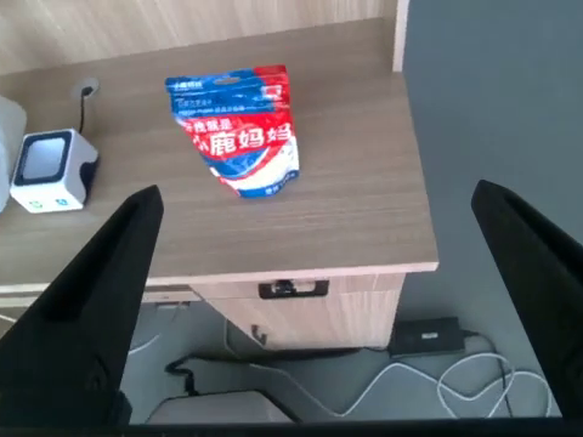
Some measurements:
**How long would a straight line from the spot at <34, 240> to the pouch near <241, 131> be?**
~38.1 centimetres.

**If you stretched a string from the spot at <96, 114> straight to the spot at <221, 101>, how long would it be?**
~37.8 centimetres.

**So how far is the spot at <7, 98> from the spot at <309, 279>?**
~65.5 centimetres.

